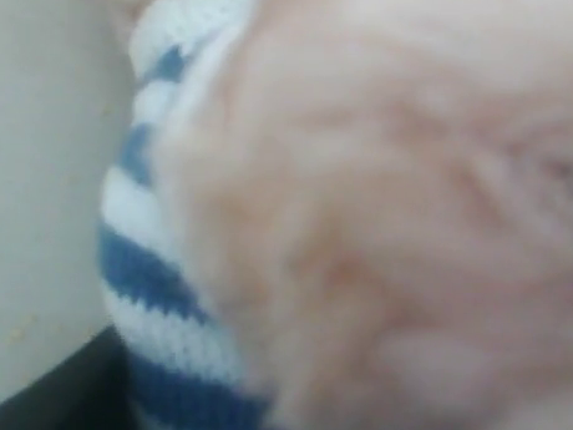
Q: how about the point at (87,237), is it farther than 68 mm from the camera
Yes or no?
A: Yes
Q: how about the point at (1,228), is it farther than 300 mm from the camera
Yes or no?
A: No
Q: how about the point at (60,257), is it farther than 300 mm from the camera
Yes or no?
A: No
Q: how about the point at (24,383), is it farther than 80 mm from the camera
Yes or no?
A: Yes
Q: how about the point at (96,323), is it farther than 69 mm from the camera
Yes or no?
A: Yes
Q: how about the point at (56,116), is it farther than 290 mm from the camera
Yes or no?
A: No
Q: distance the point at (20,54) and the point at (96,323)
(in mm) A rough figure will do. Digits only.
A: 70
